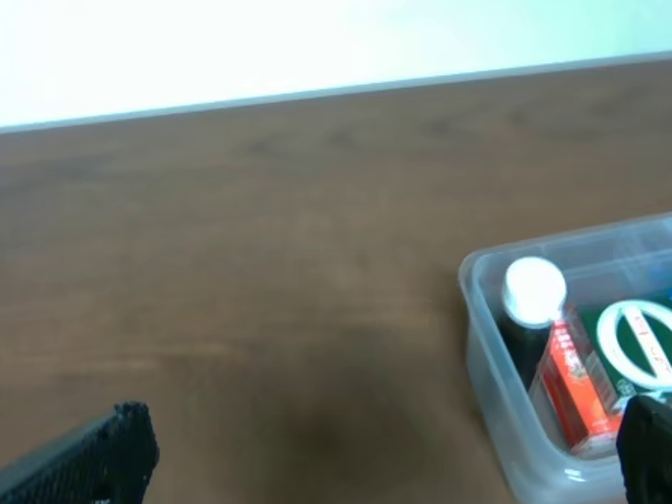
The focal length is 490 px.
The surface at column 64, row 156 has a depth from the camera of 22 inches.
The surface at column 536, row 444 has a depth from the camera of 8 inches.
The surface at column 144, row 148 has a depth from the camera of 22 inches.
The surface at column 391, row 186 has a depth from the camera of 19 inches.
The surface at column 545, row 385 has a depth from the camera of 12 inches.
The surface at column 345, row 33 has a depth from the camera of 21 inches.
